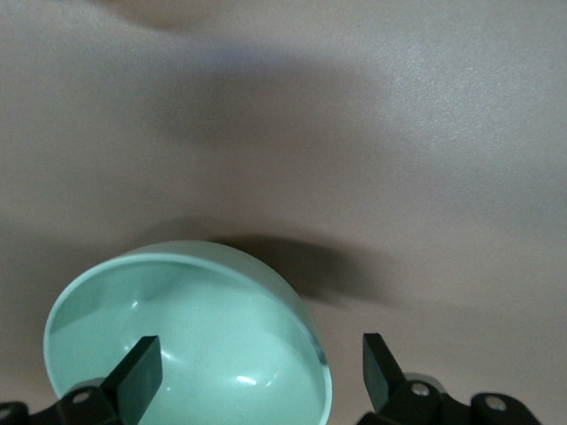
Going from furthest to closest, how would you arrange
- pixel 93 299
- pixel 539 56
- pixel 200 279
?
pixel 200 279
pixel 93 299
pixel 539 56

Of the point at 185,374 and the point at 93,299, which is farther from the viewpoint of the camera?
the point at 185,374

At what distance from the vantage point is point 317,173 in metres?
0.17

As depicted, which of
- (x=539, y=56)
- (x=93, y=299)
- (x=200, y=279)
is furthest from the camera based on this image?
(x=200, y=279)

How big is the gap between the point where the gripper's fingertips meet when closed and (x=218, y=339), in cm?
4.8

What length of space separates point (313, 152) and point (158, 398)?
0.543 ft

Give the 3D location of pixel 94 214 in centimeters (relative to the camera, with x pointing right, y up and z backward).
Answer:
(-11.1, 0.0, -19.7)

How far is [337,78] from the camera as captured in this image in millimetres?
156

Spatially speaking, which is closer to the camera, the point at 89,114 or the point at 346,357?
the point at 89,114

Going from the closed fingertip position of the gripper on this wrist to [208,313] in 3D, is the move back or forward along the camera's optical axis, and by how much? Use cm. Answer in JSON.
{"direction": "forward", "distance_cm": 3.2}

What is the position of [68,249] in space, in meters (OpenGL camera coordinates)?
(-0.132, -0.022, -0.207)

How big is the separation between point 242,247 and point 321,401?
87 mm

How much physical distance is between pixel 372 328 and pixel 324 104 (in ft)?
0.42

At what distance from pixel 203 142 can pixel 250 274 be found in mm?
73

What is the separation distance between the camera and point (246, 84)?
0.532ft

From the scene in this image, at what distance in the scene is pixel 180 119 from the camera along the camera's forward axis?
17.2cm

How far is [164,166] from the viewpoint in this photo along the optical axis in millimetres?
181

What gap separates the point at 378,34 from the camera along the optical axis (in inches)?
5.82

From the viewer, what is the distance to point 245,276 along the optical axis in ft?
0.46

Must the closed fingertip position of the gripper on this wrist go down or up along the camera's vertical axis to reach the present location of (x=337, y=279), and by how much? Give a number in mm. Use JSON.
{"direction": "up", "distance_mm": 23}

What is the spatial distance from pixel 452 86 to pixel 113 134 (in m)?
0.17

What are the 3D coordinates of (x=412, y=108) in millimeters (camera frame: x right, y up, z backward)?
(58, 48, -156)

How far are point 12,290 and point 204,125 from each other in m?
0.18

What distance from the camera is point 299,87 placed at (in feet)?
0.52

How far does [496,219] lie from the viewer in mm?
168

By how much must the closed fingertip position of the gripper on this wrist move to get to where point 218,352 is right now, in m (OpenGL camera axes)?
(-0.029, -0.022, -0.037)
